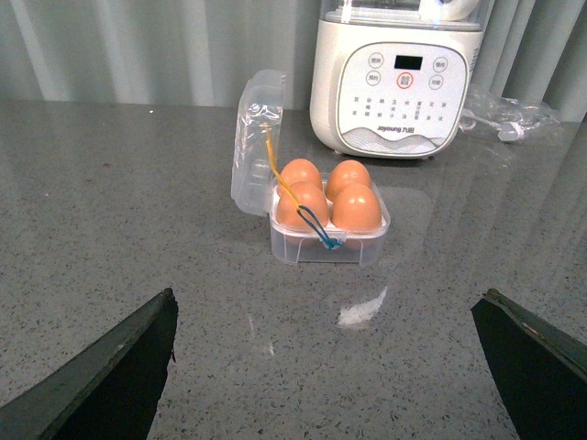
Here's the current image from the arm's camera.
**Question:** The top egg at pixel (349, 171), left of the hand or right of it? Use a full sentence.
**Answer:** In the photo, the top egg at pixel (349, 171) is found to the right of the gripper.

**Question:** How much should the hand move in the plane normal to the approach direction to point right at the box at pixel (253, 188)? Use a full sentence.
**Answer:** The in-plane displacement from the gripper axis to the box at pixel (253, 188) amounts to 1.5 in left and 1.8 in down.

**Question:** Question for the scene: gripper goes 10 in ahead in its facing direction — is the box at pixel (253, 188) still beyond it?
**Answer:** no

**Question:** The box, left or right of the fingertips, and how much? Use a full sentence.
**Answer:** The left/right gap between the gripper fingers and the box measures 1.5 in left.

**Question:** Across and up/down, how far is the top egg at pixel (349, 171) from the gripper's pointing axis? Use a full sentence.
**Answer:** To line the gripper up with the top egg at pixel (349, 171) in its own frame, it should move 1.7 in right and 2.1 in down.

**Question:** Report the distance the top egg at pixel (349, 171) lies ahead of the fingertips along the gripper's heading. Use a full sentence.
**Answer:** To be level with the top egg at pixel (349, 171), the gripper must still advance 9.2 in.

